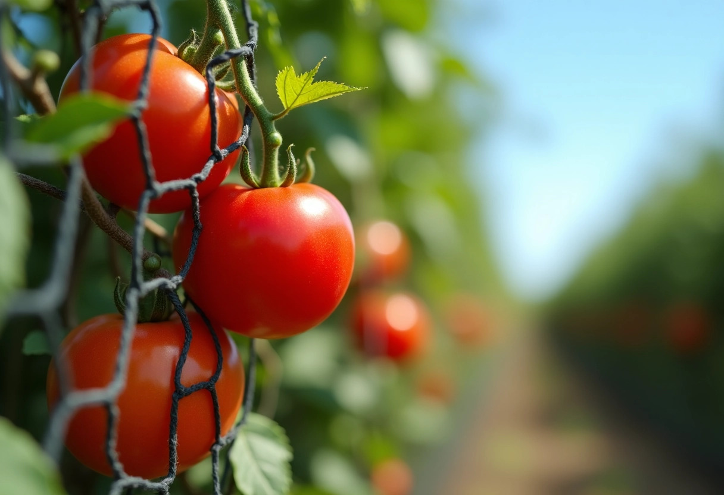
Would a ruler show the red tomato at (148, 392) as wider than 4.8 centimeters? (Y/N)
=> Y
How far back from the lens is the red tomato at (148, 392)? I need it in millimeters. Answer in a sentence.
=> The distance between the lens and the red tomato at (148, 392) is 359 millimeters.
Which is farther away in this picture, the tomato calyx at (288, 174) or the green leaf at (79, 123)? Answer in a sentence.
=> Of the pair the tomato calyx at (288, 174) and the green leaf at (79, 123), the one farther out is the tomato calyx.
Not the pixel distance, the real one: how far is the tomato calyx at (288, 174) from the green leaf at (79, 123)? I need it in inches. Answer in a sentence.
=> The straight-line distance between the tomato calyx at (288, 174) and the green leaf at (79, 123) is 4.9 inches.
